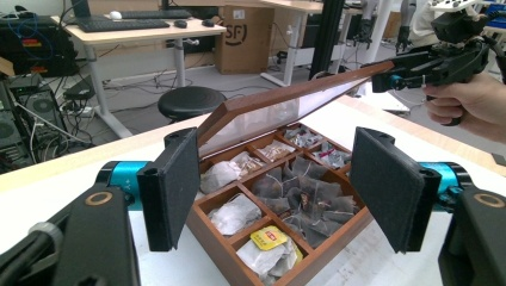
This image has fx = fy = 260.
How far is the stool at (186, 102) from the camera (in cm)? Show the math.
True size ≈ 29.7 cm
Endpoints: (159, 110), (220, 93)
Size in the image = sqrt((220 - 159)^2 + (110 - 93)^2) = 63 px
Distance = focal length * true size / size in the image = 260 * 29.7 / 63 = 122.6 cm
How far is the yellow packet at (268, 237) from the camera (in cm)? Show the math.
True size ≈ 2.2 cm
Endpoints: (264, 228), (273, 247)
Size in the image = sqrt((273 - 264)^2 + (247 - 228)^2) = 21 px
Distance = focal length * true size / size in the image = 260 * 2.2 / 21 = 27.2 cm
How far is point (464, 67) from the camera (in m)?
0.286
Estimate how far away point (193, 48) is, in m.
2.688
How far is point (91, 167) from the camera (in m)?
0.406
